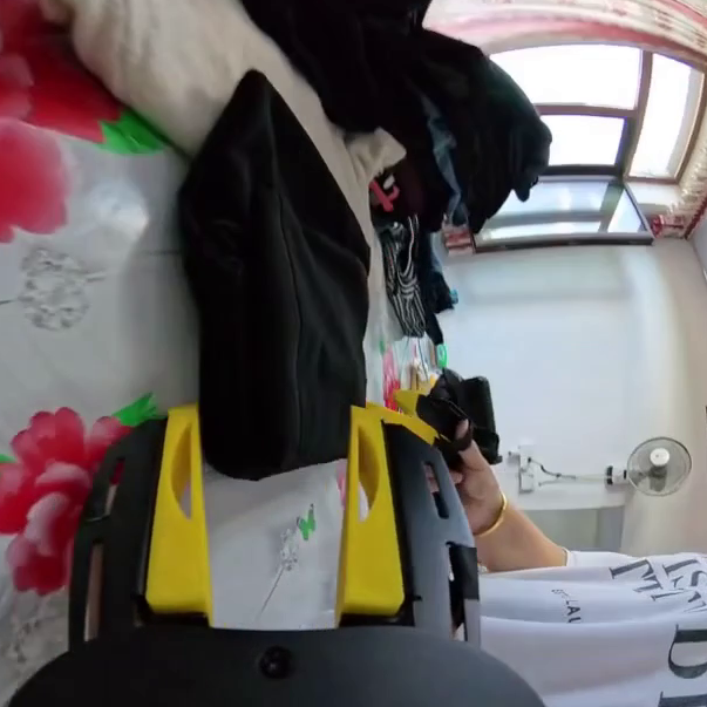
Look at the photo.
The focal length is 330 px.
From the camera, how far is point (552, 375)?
2.189 m
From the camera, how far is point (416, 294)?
0.910 m
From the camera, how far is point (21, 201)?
0.081 m
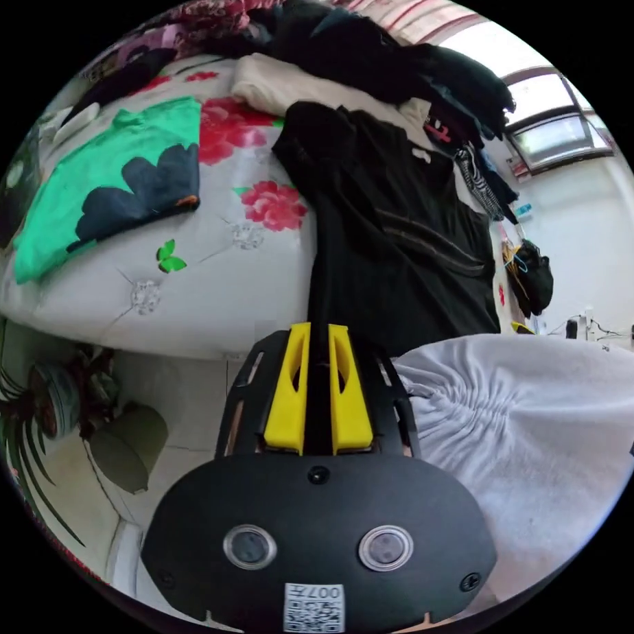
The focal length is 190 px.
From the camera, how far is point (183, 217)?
0.172 m
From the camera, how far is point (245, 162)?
0.207 m
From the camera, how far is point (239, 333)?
0.192 m
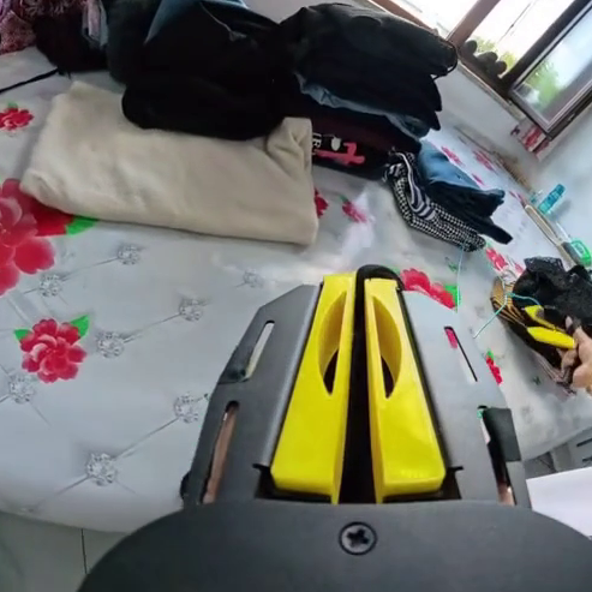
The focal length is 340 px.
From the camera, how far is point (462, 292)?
0.879 m
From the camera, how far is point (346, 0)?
1.319 m
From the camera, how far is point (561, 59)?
1.668 m
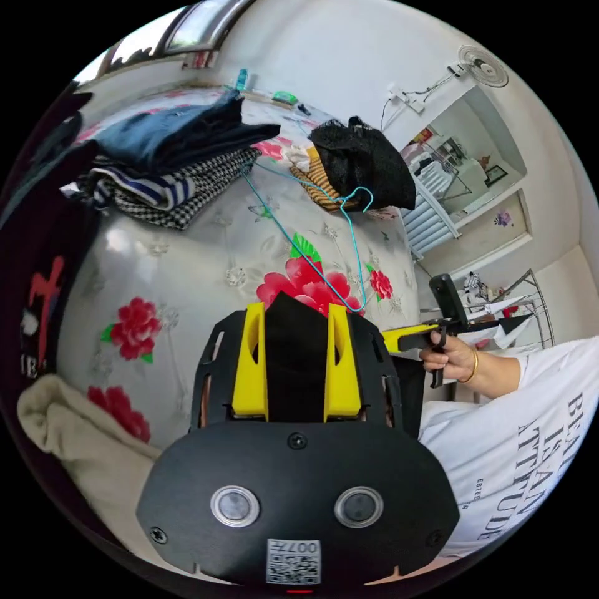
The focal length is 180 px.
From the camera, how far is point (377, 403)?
0.062 m
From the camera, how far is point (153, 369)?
0.167 m
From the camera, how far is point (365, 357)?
0.082 m
